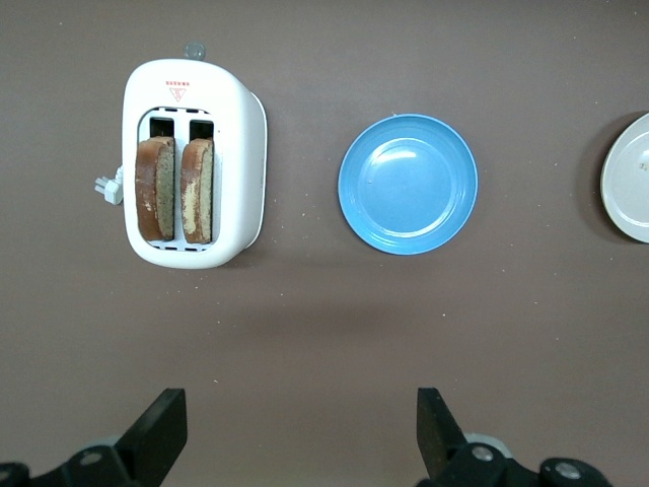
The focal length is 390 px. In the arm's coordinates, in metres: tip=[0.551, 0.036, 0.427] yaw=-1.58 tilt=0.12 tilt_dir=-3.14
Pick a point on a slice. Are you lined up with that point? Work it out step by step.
Slice: pixel (154, 162)
Where the gripper would land: (320, 230)
Offset right in the image ≈ -0.149 m
Offset up in the image ≈ 0.101 m
Image right, in the arm's axes = (cos(yaw), sin(yaw)) = (cos(-1.58), sin(-1.58)) = (-0.009, -1.000)
Image up, in the arm's axes = (-sin(yaw), cos(yaw)) = (1.000, -0.009)
Move = offset right × image right + offset up × image up = -0.149 × (-0.009, -1.000) + 0.101 × (1.000, -0.009) = (0.102, 0.148) m
Target = tip + move = (0.551, 0.036) + (0.102, 0.148) = (0.653, 0.184) m
Length of the move = √(0.102² + 0.148²) = 0.180 m
Lined up (within 0.02 m)? 0.180 ≥ 0.02, so no
